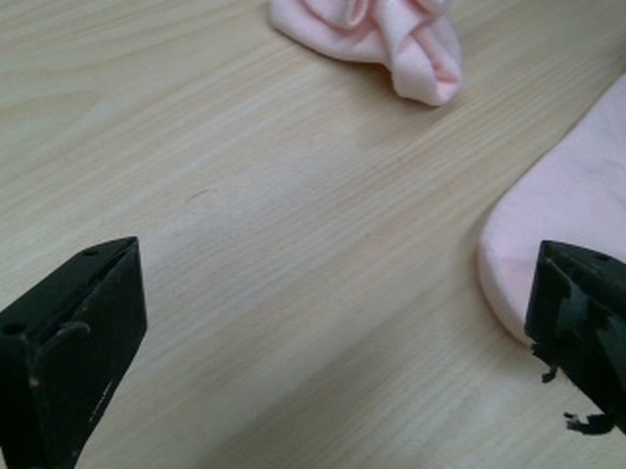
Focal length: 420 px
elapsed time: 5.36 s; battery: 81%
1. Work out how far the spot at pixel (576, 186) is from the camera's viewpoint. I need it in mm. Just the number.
168
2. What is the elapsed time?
The elapsed time is 5.36 s.
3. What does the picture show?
It shows a gripper's two black fingers over a light wooden surface with two pale pink fabric items on it.
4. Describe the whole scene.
Two pieces of pale pink fabric lie on a light wood-grain surface, one bunched up at the top and one lying flatter at the right. Two black gripper fingers reach in from the lower left and lower right, and the right one has ragged, peeling bits at its edge.
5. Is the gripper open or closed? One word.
Open
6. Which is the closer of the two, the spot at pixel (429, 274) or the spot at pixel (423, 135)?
spot at pixel (429, 274)
